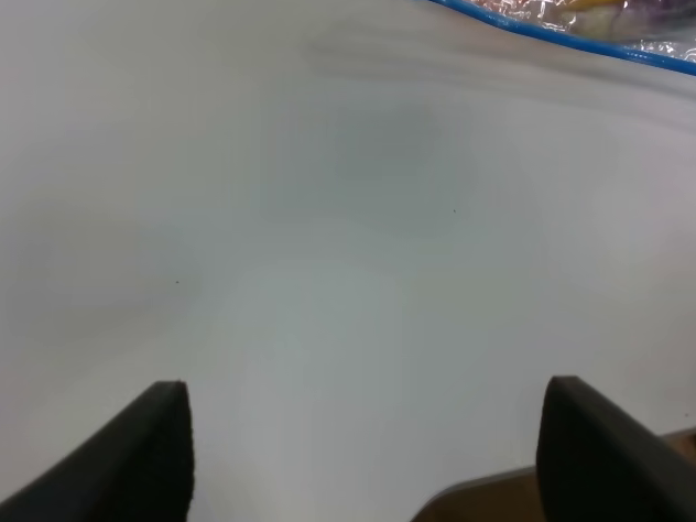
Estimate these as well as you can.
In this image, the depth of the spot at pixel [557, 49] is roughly 58.4cm.
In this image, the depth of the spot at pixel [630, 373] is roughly 40.8cm.
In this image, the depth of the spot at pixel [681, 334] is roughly 42.6cm.
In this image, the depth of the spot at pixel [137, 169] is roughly 48.6cm.
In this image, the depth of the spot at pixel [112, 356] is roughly 40.1cm.
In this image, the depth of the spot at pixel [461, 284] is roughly 44.1cm.
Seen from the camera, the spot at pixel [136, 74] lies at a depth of 54.2cm.
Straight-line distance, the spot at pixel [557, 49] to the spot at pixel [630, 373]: 30.8cm.
